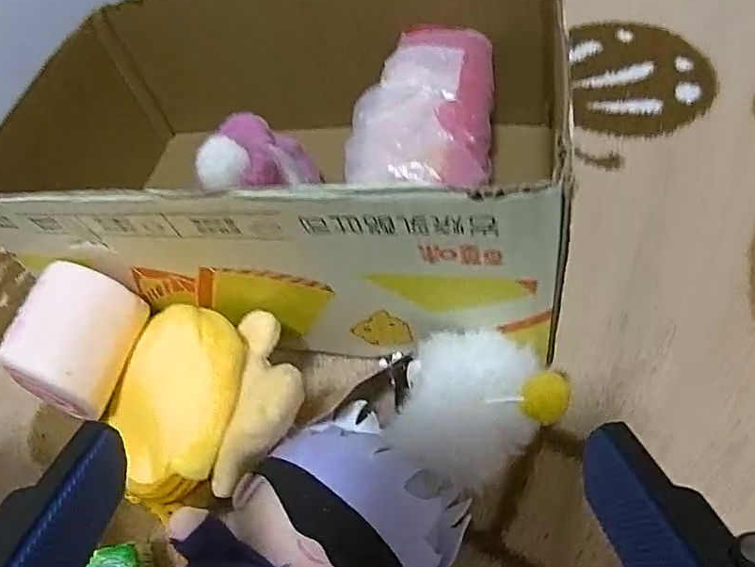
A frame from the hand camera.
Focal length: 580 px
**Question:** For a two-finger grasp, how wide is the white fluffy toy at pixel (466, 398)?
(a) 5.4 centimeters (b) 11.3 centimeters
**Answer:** a

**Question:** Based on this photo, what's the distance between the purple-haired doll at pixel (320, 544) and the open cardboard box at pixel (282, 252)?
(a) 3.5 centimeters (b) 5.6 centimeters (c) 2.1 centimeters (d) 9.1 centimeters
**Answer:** d

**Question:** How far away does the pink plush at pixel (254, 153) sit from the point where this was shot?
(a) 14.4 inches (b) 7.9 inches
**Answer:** b

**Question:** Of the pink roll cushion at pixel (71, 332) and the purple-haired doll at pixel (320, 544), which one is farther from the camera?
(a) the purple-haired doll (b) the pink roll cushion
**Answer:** b

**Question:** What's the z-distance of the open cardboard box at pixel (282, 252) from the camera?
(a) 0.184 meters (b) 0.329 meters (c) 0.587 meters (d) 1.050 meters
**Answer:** a

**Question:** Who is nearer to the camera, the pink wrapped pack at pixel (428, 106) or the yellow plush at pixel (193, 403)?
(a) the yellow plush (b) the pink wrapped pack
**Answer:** a

